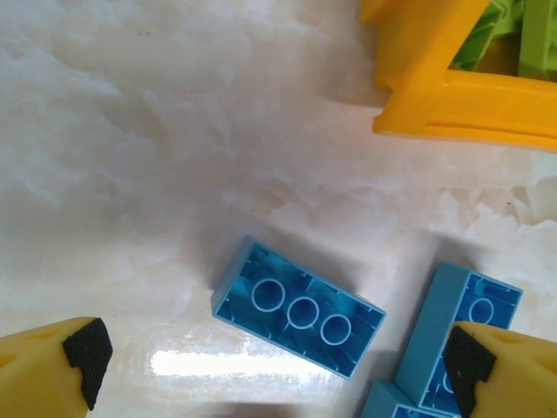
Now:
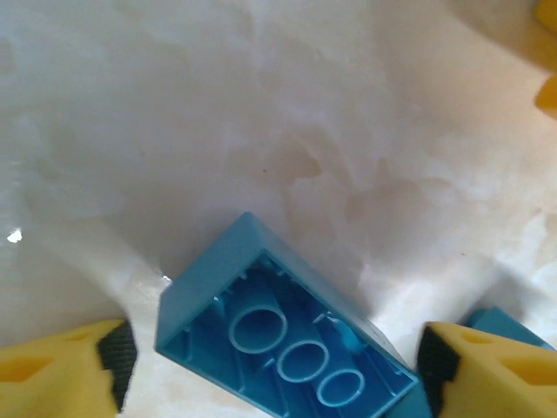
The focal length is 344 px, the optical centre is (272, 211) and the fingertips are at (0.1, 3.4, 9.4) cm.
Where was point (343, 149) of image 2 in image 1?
[293, 186]
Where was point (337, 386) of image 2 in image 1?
[333, 329]
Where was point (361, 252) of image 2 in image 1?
[331, 247]
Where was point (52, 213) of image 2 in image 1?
[143, 263]
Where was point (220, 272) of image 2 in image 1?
[238, 266]
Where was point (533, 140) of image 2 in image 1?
[413, 148]
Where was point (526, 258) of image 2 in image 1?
[452, 223]
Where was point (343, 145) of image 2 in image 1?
[293, 184]
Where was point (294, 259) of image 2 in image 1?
[284, 256]
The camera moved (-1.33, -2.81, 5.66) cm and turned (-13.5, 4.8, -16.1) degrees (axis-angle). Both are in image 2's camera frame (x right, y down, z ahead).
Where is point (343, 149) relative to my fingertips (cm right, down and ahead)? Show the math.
In image 1: (293, 186)
Lens distortion: small
Corrected for the turn = (293, 186) rotated by (13.5, -4.8, 16.1) degrees = (283, 106)
Disparity in x = 283 − 343 = -60 px
Pixels from centre = 283 − 272 = 11 px
Depth = (focal length × move right − pixels from centre × move ahead) ÷ disparity = (344 × (-1.33) − 11 × 5.66) ÷ (-60) = (-457.52 − 62.26) ÷ (-60) = -519.78 ÷ (-60) = 8.7 cm
Right of the camera = (x − centre x) × depth ÷ focal length = (343 − 272) × 8.7 ÷ 344 = 1.8 cm
Down from the camera = (y − centre y) × depth ÷ focal length = (149 − 211) × 8.7 ÷ 344 = -1.6 cm
From the fingertips = (right, down, depth) − fingertips = (1.8, -1.6, 8.7) − (0.1, 3.4, 9.4) = (1.7, -5.0, -0.7) cm
Is that point where the fingertips would close? no
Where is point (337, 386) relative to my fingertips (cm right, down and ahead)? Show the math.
In image 1: (333, 329)
Lens distortion: small
Corrected for the turn = (333, 329) rotated by (13.5, -4.8, 16.1) degrees = (280, 252)
Disparity in y = 252 − 386 = -134 px
Pixels from centre = 252 − 211 = 41 px
Depth = (focal length × move down − pixels from centre × move ahead) ÷ disparity = (344 × (-2.81) − 41 × 5.66) ÷ (-134) = (-966.64 − 232.06) ÷ (-134) = -1198.7 ÷ (-134) = 8.9 cm
Right of the camera = (x − centre x) × depth ÷ focal length = (337 − 272) × 8.9 ÷ 344 = 1.7 cm
Down from the camera = (y − centre y) × depth ÷ focal length = (386 − 211) × 8.9 ÷ 344 = 4.5 cm
From the fingertips = (right, down, depth) − fingertips = (1.7, 4.5, 8.9) − (0.1, 3.4, 9.4) = (1.6, 1.1, -0.5) cm
Is that point where the fingertips would close? yes
